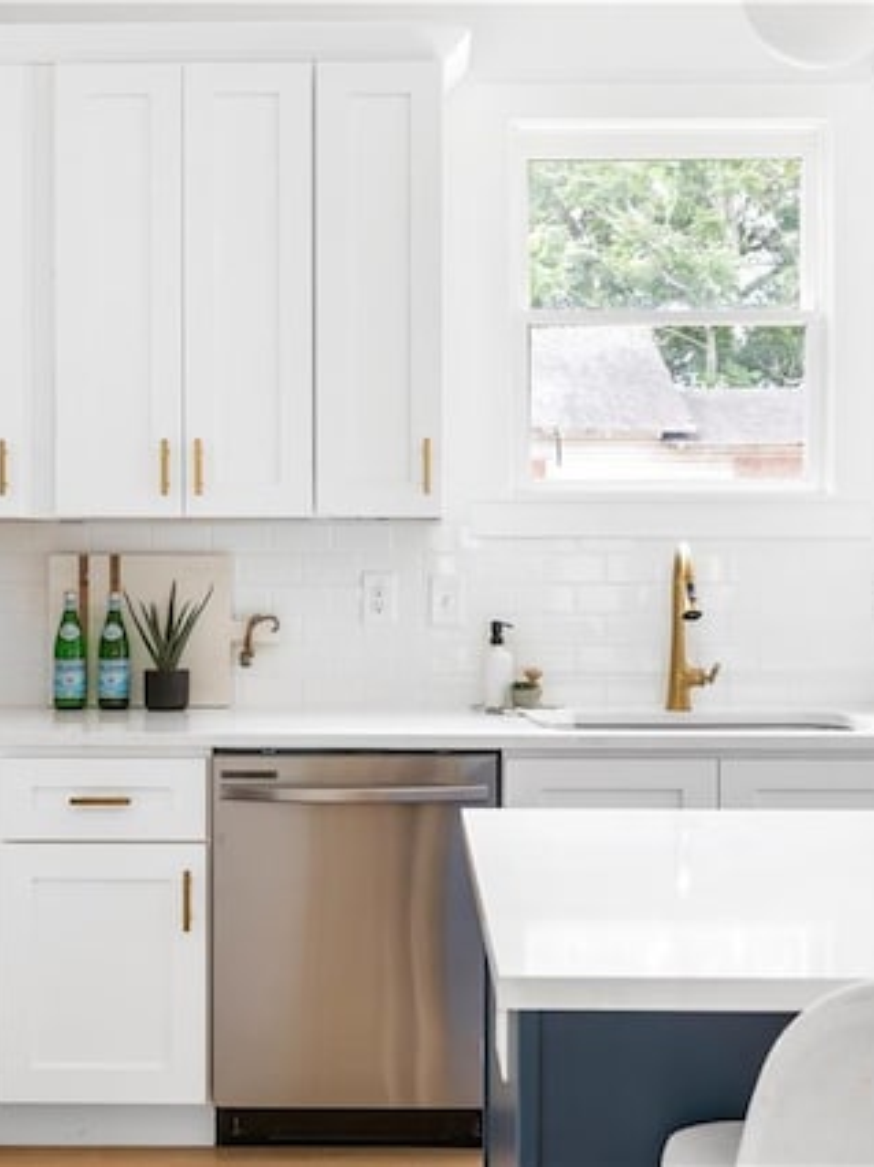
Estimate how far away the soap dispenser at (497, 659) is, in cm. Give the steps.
Edge pixels: (501, 619), (495, 712)
Actual size ≈ 22.8 cm
Size in the image = sqrt((501 - 495)^2 + (712 - 619)^2) = 93 px
Focal length ≈ 1580 px
Distance from the camera = focal length * actual size / size in the image = 1580 * 22.8 / 93 = 387.4 cm
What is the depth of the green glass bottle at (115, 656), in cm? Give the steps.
Edge pixels: (113, 587), (113, 710)
Actual size ≈ 29.9 cm
Size in the image = 710 - 587 = 123 px
Distance from the camera = focal length * actual size / size in the image = 1580 * 29.9 / 123 = 384.1 cm
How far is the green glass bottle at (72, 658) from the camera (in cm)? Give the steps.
Edge pixels: (70, 591), (69, 710)
Actual size ≈ 28.9 cm
Size in the image = sqrt((70 - 69)^2 + (710 - 591)^2) = 119 px
Distance from the camera = focal length * actual size / size in the image = 1580 * 28.9 / 119 = 383.7 cm
